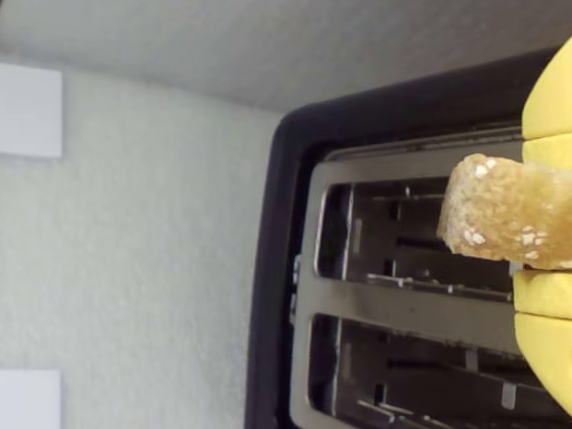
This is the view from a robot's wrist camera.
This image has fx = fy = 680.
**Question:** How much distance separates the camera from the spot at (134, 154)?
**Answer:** 533 mm.

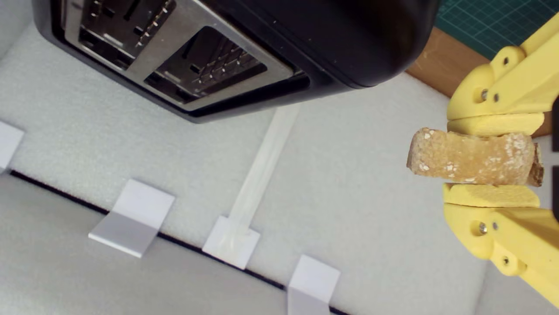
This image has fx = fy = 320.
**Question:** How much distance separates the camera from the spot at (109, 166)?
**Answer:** 490 mm.

